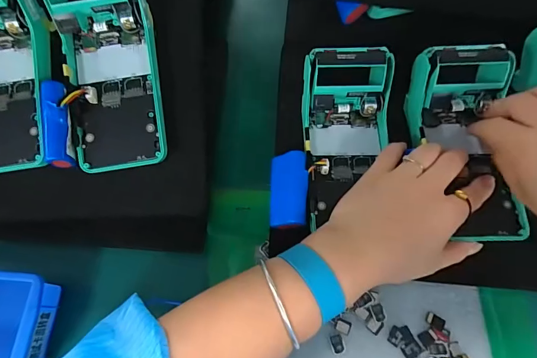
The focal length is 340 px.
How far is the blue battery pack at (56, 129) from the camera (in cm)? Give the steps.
Edge pixels: (49, 80), (61, 167)
Real size ≈ 7.4 cm
Size in pixels = √((61 − 49)² + (167 − 80)²) = 88 px
Distance = focal length × real size / size in pixels = 340 × 7.4 / 88 = 28.6 cm
